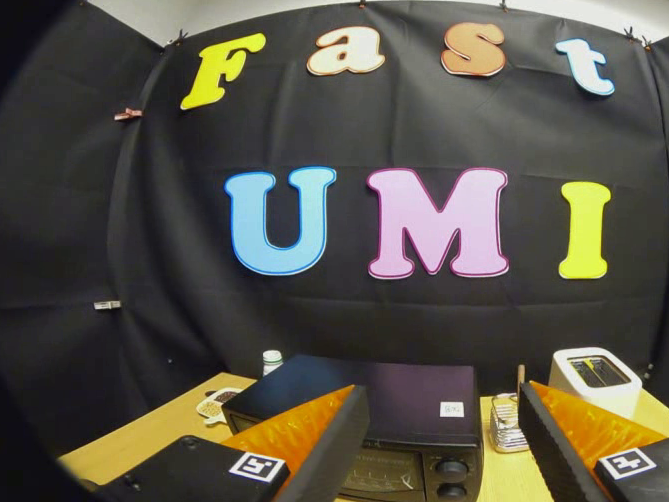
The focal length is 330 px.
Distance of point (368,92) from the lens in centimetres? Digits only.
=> 82.3
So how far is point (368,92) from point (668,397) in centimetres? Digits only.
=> 151.5
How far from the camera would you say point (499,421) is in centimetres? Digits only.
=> 45.7
